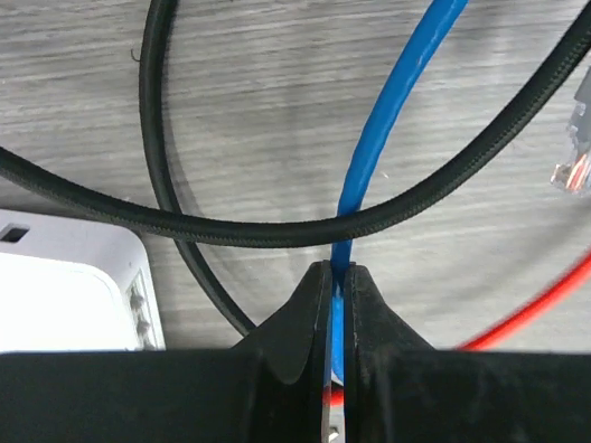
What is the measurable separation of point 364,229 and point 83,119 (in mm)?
100

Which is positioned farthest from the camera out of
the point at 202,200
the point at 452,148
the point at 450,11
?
the point at 202,200

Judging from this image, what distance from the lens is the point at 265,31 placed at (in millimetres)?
139

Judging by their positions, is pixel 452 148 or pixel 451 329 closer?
pixel 452 148

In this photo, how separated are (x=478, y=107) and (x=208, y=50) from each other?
84mm

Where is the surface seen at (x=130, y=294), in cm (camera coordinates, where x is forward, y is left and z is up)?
(17.8, 5.8, -2.6)

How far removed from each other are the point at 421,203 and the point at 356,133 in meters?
0.045

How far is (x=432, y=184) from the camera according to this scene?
0.390 feet

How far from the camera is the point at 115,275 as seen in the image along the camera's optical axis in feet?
0.559

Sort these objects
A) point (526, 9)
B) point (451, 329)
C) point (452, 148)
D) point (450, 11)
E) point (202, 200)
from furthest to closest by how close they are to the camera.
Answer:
point (451, 329) → point (202, 200) → point (452, 148) → point (526, 9) → point (450, 11)

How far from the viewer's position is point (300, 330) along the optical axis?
92 millimetres

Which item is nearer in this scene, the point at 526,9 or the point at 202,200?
the point at 526,9

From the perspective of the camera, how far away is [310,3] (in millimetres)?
133

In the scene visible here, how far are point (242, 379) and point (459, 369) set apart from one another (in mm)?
15

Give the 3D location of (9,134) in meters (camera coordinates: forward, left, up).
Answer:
(0.167, 0.093, 0.028)

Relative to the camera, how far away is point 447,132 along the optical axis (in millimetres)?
153

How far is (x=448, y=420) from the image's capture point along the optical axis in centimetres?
3.0

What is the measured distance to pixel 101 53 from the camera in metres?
0.147

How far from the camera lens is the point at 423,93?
0.146 meters

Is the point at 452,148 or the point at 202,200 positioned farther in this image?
the point at 202,200

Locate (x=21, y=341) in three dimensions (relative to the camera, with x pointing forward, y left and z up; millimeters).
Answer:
(189, 100, -44)

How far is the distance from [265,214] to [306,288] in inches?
2.52
